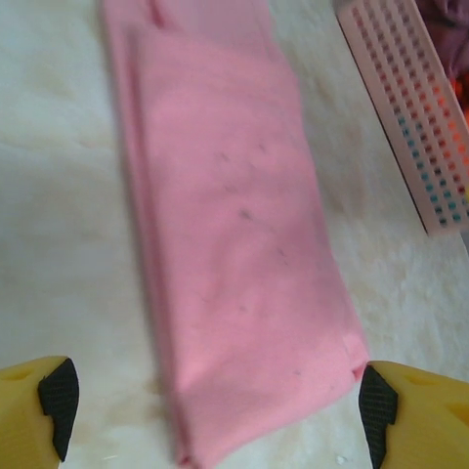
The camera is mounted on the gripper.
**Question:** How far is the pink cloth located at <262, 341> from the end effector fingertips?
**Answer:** 94mm

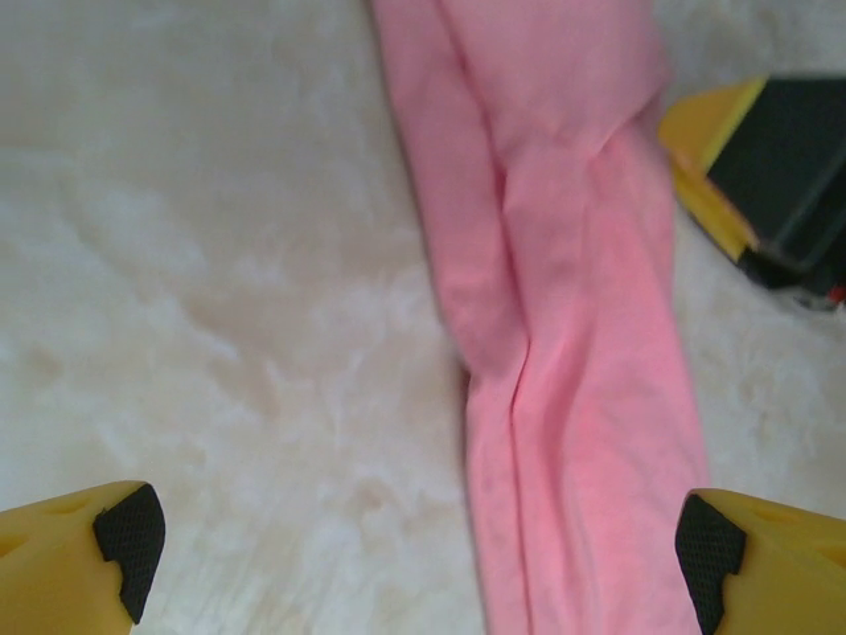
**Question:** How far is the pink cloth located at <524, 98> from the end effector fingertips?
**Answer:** 204mm

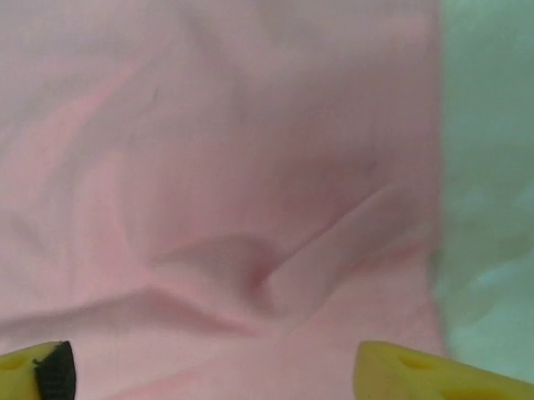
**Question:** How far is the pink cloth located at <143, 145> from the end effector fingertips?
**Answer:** 163mm

